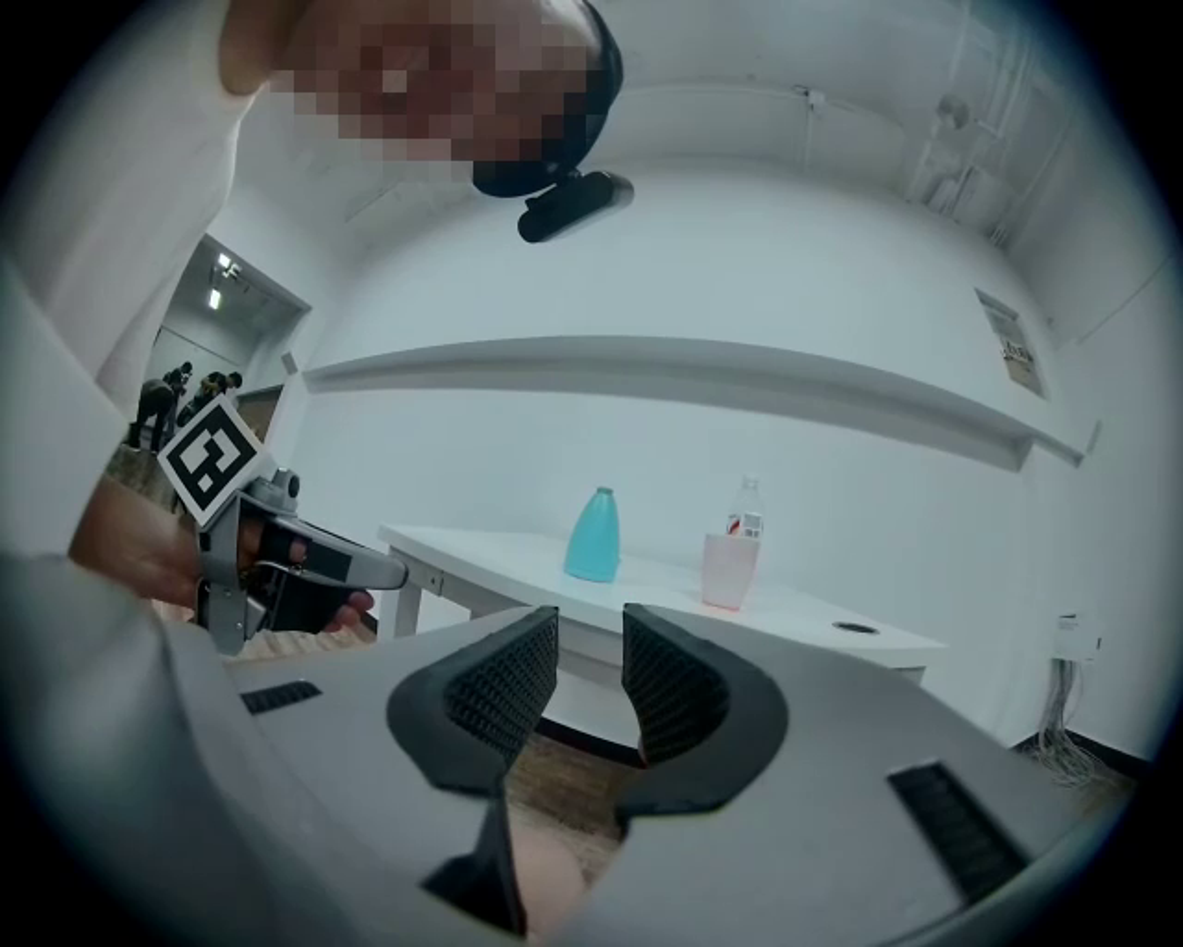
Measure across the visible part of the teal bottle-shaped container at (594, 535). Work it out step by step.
Actual size: about 7.0 cm
Edges: (574, 529), (620, 538)
Size in the image = sqrt((620 - 574)^2 + (538 - 529)^2) = 47 px
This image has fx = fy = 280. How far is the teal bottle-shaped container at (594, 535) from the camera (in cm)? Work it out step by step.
Distance = focal length * actual size / size in the image = 280 * 7.0 / 47 = 41.7 cm
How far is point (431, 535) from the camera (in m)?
0.444
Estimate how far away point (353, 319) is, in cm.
174.1
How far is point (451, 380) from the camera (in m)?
1.378
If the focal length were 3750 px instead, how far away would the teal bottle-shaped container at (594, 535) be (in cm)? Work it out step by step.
Distance = focal length * actual size / size in the image = 3750 * 7.0 / 47 = 558.5 cm
